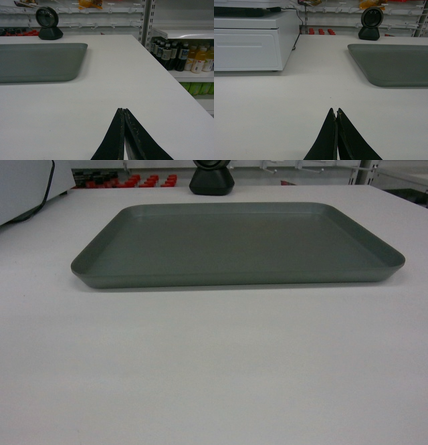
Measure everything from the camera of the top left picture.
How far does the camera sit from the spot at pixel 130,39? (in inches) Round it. ~26in.
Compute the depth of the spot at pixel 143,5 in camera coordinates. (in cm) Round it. ~109cm.
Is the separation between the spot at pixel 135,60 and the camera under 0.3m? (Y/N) N.
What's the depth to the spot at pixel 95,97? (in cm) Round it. ~25cm.
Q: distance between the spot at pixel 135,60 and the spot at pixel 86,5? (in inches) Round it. ~34in.
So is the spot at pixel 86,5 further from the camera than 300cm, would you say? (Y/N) N.
